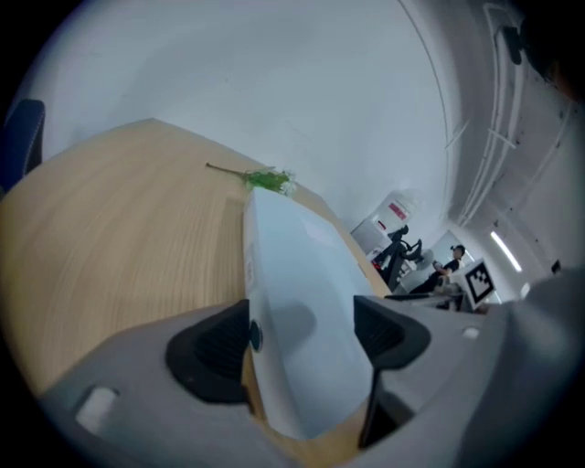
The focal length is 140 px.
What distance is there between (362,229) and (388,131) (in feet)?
3.054

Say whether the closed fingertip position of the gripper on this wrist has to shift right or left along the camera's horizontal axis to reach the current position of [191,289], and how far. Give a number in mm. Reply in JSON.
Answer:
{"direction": "left", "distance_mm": 119}

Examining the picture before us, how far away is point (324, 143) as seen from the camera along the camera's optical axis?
64.9 centimetres

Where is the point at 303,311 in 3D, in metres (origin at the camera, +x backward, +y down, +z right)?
(-0.117, 0.072, 0.006)

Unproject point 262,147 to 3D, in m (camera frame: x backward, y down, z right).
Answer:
(-0.576, -0.399, -0.159)

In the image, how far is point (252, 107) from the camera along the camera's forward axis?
0.439m

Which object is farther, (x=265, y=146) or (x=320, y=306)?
(x=265, y=146)

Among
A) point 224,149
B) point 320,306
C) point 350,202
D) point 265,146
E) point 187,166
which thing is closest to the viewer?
point 320,306

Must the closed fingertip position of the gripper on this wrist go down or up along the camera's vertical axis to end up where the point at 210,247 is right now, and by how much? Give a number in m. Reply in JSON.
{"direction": "up", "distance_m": 0.033}

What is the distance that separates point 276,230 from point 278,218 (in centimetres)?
3.2

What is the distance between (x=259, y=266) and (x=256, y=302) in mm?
33

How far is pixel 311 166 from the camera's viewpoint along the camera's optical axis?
72.6 centimetres

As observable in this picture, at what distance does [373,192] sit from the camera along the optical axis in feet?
3.409

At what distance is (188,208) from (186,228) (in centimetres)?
4.4

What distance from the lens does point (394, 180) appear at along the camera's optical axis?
3.353ft

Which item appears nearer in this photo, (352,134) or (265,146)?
(265,146)

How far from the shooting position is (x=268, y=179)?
1.159 feet

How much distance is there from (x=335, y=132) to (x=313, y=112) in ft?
0.513

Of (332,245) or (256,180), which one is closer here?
(332,245)

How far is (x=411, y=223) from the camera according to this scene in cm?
180.0

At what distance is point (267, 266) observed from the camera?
130mm

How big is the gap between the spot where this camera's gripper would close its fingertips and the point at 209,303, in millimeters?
103

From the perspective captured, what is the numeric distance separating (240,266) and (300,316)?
0.112 meters

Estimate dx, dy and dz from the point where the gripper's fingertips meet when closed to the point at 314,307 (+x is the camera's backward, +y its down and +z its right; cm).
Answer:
(-1.7, 2.1, 1.0)

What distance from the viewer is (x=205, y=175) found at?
27.6 centimetres

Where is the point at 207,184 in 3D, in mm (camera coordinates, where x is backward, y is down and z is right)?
(-259, -105, -194)

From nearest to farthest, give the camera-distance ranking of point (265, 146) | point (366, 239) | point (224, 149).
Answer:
point (224, 149) < point (265, 146) < point (366, 239)
